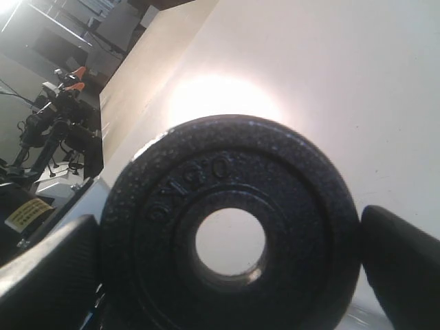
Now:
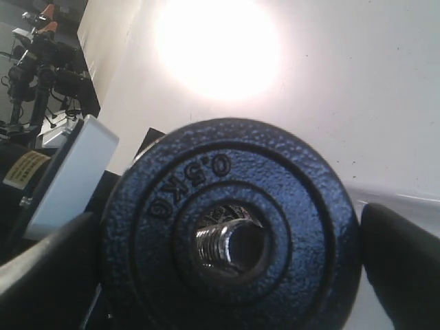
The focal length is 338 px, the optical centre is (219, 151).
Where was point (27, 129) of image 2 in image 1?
[27, 174]
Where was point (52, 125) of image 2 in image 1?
[52, 174]
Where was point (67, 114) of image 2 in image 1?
[69, 166]
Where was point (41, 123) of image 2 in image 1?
[42, 170]
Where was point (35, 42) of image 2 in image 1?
[59, 96]
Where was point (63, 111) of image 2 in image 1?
[66, 163]
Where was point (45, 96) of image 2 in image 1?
[53, 146]
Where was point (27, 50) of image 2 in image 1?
[50, 102]
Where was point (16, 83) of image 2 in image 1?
[30, 129]
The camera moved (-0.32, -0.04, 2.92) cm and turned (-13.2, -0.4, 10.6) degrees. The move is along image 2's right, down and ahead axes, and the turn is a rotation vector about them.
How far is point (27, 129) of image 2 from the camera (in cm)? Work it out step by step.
In image 1: (27, 174)
Lens distortion: small
With the camera's turn undone = (27, 174) rotated by (13.2, 0.4, -10.6) degrees = (31, 131)
Disparity in x = 31 - 27 = 4 px, too small to triangulate
Depth by eye ≈ 140.5 cm
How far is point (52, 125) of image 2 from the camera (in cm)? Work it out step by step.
In image 1: (52, 174)
Lens distortion: small
With the camera's turn undone = (52, 174) rotated by (13.2, 0.4, -10.6) degrees = (55, 126)
Disparity in x = 55 - 52 = 3 px, too small to triangulate
Depth by eye ≈ 171.2 cm
